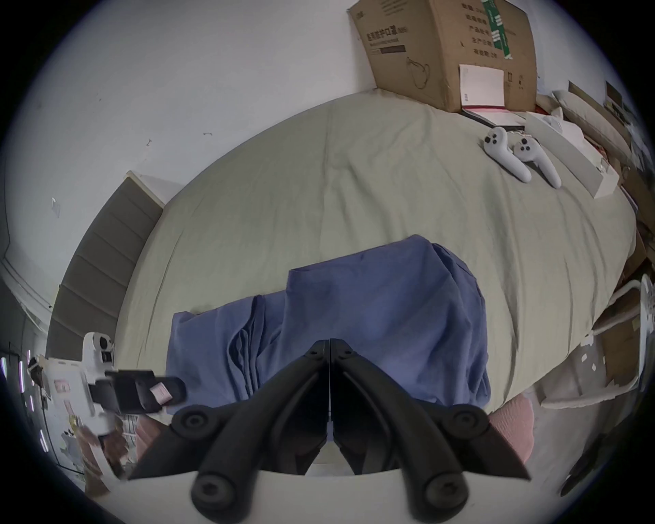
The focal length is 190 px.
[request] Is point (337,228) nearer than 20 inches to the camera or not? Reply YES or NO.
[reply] YES
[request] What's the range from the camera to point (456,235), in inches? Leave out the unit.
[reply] 8.0
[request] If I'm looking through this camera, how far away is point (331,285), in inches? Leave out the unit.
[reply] 8.2
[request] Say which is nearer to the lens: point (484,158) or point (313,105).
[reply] point (484,158)
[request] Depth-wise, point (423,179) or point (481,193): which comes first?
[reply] point (481,193)
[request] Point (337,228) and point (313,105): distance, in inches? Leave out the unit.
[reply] 36.6
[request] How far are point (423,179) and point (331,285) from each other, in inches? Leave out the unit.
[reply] 8.9
